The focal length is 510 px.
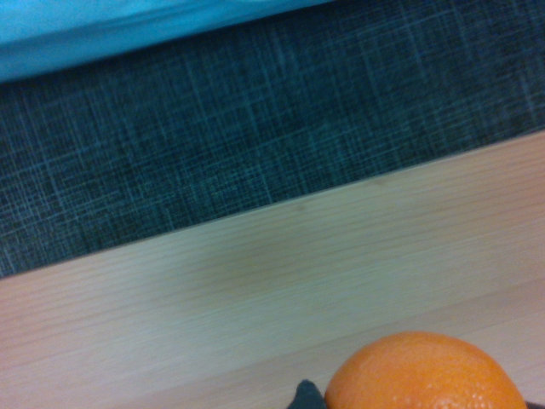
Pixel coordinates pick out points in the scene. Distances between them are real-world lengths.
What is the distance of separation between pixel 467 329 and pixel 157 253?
132 millimetres

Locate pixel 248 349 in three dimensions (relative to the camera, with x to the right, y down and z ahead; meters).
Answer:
(-0.010, 0.062, 0.212)

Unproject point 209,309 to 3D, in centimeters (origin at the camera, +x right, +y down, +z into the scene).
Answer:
(-2.6, 4.4, 20.8)

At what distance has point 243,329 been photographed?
213 mm

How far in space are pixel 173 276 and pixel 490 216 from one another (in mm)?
133

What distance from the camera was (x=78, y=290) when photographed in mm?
204

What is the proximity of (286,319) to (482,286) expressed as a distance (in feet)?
0.275

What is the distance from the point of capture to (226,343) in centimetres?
21.2

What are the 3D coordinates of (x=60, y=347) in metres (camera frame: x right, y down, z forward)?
(-0.086, 0.059, 0.209)

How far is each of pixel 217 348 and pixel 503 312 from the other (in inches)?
4.75

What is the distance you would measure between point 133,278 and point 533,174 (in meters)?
0.171

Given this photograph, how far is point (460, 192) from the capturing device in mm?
216

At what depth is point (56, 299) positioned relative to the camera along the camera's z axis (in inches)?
8.03

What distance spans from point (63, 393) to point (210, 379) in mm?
58

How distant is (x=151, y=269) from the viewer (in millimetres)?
206

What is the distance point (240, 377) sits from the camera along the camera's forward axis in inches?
8.34

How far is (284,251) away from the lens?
0.691 ft

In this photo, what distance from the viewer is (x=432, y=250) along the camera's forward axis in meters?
0.215
